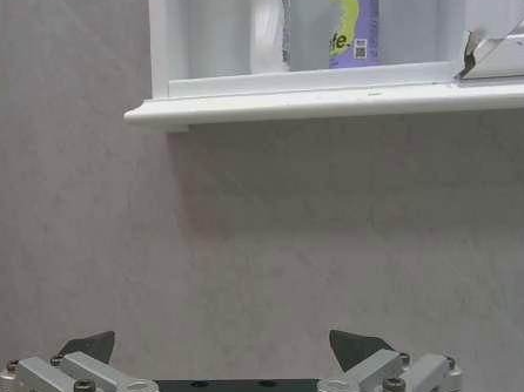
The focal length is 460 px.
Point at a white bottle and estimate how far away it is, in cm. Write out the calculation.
Position in the image: (267, 12)
Edges: (251, 10), (288, 9)
Size in pixels = sqrt((288 - 251)**2 + (10 - 9)**2) = 37 px
Physical size ~ 3.7 cm
Depth = focal length * physical size / size in pixels = 460 * 3.7 / 37 = 46.0 cm
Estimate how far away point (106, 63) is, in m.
0.559
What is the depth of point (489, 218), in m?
0.481
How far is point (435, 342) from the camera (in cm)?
51.1
